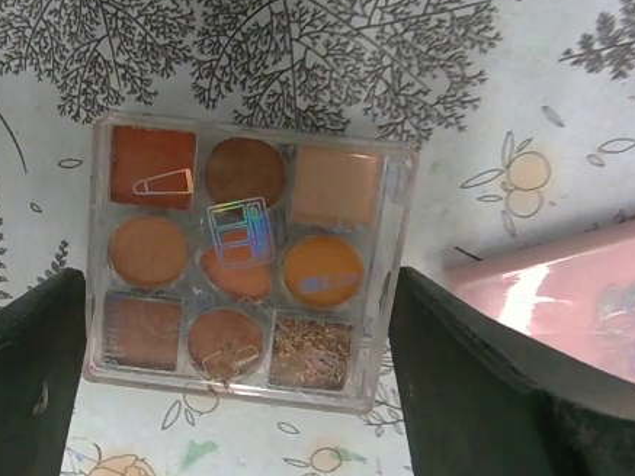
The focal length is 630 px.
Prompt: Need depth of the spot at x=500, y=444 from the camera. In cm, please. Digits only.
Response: 8.9

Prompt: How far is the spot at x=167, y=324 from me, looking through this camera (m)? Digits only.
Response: 0.150

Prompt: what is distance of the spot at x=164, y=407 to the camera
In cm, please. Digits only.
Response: 16.9

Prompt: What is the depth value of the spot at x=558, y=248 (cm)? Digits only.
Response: 15.8

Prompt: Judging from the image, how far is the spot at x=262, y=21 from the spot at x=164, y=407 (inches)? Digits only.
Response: 4.1

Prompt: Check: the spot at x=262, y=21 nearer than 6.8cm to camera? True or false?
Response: False

